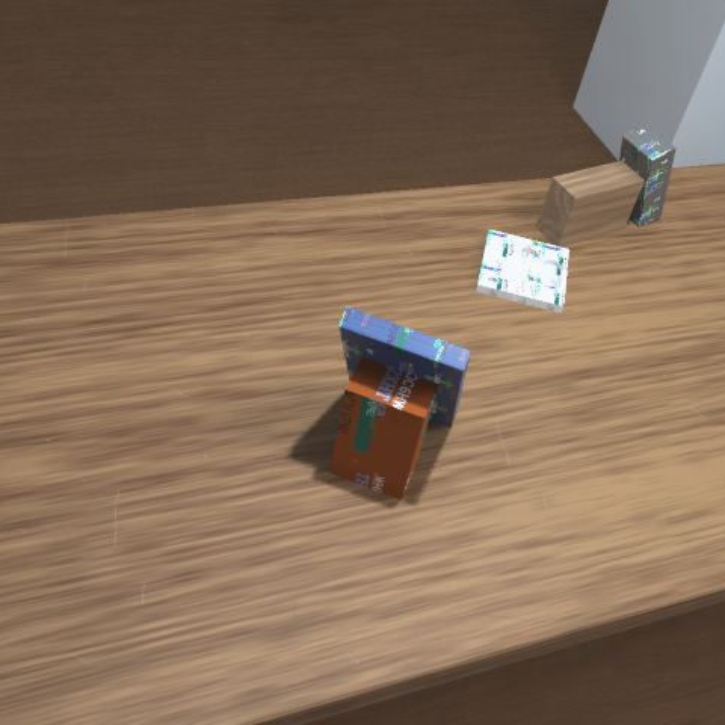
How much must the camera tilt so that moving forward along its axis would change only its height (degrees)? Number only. 44
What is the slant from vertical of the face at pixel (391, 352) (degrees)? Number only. 27
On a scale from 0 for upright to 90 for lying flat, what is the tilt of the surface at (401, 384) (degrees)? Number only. 90
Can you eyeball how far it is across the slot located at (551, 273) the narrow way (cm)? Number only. 2.2
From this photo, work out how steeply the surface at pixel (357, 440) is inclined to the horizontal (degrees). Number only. 90
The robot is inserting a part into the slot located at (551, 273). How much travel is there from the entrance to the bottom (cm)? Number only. 0.6
